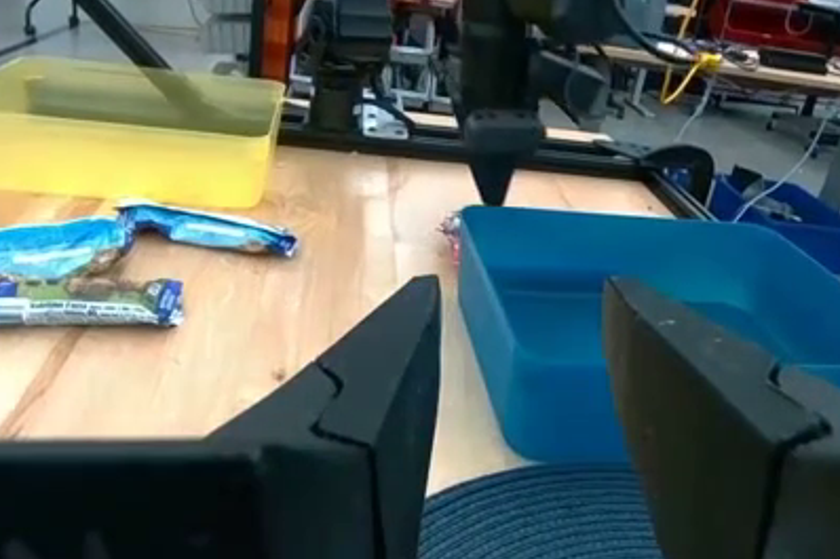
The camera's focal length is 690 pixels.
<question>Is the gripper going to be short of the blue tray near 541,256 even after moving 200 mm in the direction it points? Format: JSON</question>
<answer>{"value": true}</answer>
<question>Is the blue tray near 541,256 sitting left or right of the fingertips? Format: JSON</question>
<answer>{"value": "right"}</answer>
